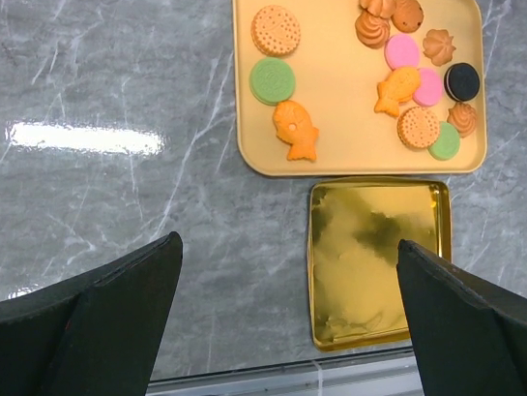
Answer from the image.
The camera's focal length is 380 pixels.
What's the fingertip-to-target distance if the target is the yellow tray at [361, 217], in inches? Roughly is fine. Roughly 11 inches
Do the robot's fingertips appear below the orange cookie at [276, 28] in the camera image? Yes
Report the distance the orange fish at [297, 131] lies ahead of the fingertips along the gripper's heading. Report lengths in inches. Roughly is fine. Roughly 8 inches
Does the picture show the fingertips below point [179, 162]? Yes
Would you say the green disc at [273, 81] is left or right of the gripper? Left
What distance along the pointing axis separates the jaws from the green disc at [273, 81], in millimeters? Roughly 239 millimeters
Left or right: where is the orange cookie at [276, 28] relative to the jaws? Left
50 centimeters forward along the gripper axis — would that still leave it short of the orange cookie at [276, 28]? No
